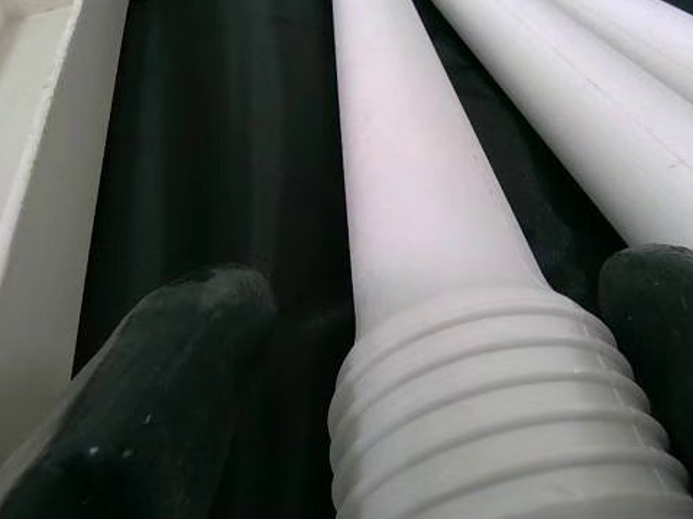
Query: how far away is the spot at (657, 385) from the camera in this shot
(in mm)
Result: About 76 millimeters.
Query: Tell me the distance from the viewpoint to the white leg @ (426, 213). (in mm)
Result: About 114 millimeters.
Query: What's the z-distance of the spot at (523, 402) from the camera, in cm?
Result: About 6.8 centimeters.
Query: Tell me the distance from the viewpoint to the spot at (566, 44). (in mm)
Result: About 164 millimeters.
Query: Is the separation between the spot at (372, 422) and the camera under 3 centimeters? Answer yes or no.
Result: No.
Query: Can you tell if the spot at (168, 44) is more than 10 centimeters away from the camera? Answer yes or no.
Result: Yes.
